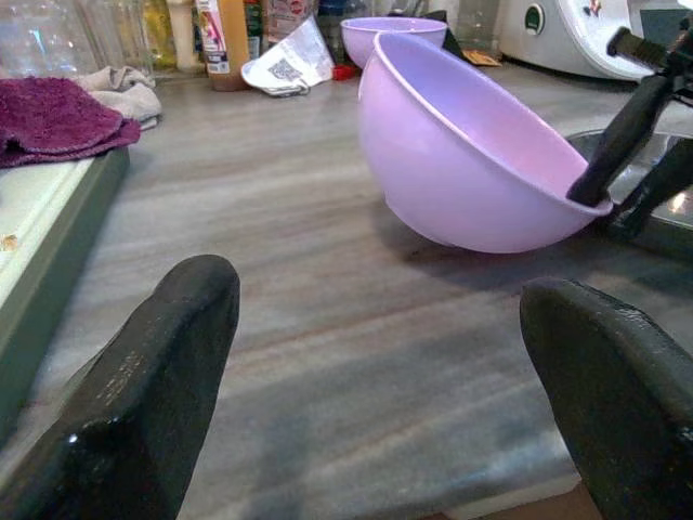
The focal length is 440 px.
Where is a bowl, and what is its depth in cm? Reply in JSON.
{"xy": [470, 168], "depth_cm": 16.6}
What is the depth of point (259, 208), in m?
0.280
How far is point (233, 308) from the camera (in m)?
0.097
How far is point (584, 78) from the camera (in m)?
0.580
